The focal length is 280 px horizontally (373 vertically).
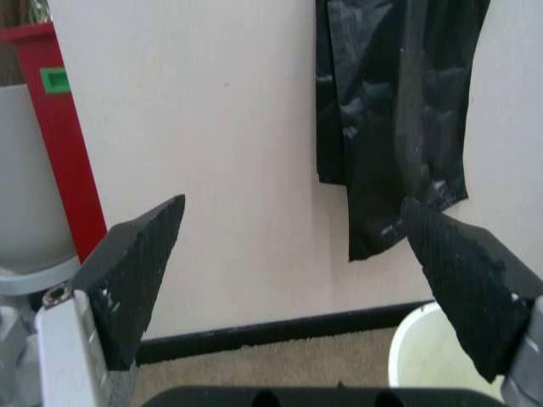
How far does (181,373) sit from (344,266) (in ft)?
1.460

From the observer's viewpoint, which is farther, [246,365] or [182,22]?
[246,365]

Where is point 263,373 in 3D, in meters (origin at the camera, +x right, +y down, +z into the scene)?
(-0.018, 0.307, 0.659)

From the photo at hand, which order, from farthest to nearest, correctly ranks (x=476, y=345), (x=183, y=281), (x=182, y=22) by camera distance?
(x=183, y=281) → (x=182, y=22) → (x=476, y=345)

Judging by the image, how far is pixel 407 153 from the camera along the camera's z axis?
511 millimetres

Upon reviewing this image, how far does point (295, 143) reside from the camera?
0.554m

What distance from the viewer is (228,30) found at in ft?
1.554

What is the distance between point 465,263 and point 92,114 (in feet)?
1.896

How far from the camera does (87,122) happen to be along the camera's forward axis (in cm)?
49.9

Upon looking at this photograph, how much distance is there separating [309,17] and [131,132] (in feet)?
1.187

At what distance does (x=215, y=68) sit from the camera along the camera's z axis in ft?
1.614

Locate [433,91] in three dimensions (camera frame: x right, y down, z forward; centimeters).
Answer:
(30.4, -15.8, 51.3)

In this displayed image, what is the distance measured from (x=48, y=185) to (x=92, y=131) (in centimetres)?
33.5

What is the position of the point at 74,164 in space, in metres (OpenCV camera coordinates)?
(-0.477, -0.072, 0.658)

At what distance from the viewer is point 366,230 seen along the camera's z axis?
505 millimetres

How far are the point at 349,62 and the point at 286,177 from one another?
0.677 feet

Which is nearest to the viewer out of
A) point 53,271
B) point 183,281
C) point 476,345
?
point 476,345

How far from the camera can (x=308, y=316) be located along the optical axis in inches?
27.92

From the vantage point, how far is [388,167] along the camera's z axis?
19.10 inches

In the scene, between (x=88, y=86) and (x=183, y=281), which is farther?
(x=183, y=281)

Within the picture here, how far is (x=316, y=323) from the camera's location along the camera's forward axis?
713mm

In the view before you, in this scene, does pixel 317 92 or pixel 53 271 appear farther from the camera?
pixel 53 271

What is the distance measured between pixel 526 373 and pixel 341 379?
2.084ft
